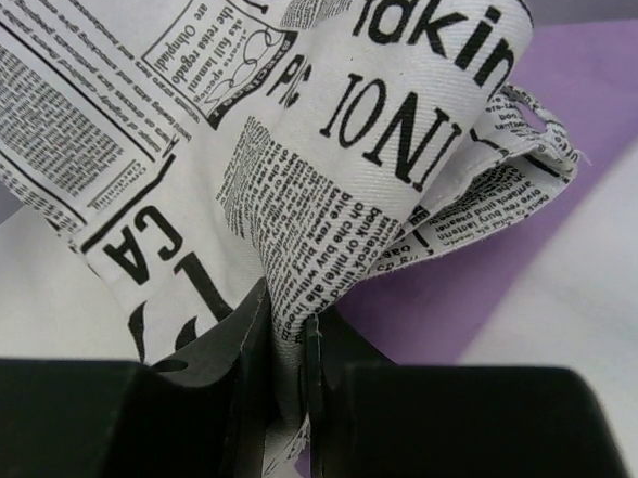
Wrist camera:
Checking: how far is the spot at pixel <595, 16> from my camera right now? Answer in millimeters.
About 253 millimeters
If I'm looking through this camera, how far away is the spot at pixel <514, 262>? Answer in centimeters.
About 21.0 centimeters
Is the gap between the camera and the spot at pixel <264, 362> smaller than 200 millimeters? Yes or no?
Yes
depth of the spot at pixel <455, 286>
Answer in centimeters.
About 20.8 centimeters
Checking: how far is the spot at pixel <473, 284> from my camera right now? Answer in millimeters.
About 206 millimeters
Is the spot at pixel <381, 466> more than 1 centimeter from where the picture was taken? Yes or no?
Yes
